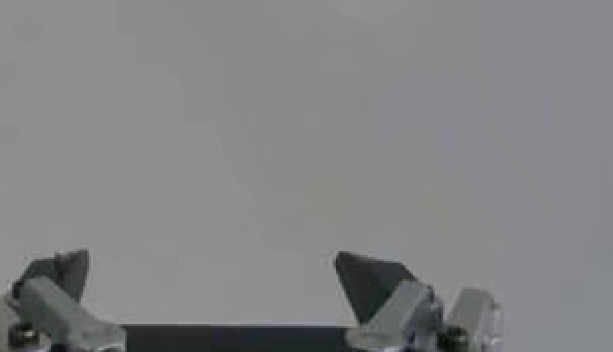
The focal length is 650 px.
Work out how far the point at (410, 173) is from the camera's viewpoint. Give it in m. Its depth is about 0.400 m.
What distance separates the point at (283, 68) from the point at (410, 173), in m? That's roughly 0.100 m.
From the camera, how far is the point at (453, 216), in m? Somewhere near 0.400 m.
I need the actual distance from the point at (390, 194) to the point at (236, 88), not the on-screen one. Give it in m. Just about 0.118 m.
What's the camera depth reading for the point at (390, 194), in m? I'd say 0.405 m.
